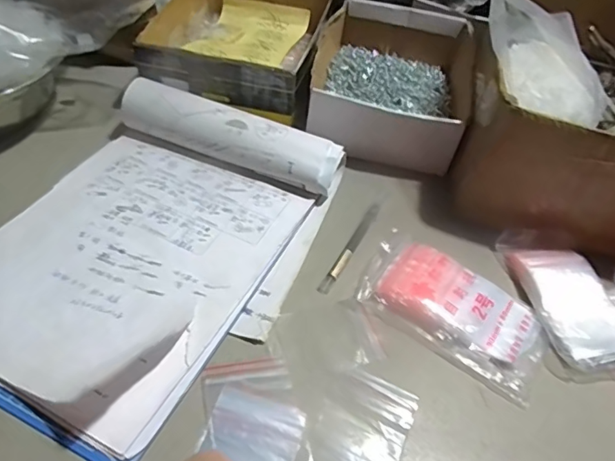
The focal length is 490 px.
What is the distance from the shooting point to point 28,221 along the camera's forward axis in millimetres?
421

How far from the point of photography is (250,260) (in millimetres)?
409

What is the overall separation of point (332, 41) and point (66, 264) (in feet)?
1.40

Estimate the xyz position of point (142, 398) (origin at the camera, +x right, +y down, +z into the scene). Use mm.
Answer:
(-111, 113, 319)

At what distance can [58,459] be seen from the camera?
29.1cm

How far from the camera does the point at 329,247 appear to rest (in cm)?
43.6

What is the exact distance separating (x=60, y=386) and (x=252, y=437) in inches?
5.23

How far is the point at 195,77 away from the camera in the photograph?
1.714 ft

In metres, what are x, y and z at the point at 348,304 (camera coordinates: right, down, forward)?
(0.033, 0.061, 0.399)

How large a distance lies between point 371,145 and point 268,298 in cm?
22.2

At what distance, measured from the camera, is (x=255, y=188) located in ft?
1.53

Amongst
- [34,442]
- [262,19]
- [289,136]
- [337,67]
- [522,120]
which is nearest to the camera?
[34,442]

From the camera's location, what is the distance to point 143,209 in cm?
44.1

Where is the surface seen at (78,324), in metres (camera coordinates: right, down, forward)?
(-0.169, 0.069, 0.353)

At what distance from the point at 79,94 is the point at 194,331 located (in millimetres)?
358

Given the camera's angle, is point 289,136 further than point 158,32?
No

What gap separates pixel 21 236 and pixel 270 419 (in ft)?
0.86

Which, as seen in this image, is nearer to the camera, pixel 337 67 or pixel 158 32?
pixel 158 32

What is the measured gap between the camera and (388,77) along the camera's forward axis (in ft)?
2.02

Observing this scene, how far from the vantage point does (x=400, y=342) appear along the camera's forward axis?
379mm

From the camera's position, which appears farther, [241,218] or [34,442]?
[241,218]

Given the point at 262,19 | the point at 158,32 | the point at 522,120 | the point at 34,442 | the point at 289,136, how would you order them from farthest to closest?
the point at 262,19
the point at 158,32
the point at 289,136
the point at 522,120
the point at 34,442

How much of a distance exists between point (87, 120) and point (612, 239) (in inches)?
21.11
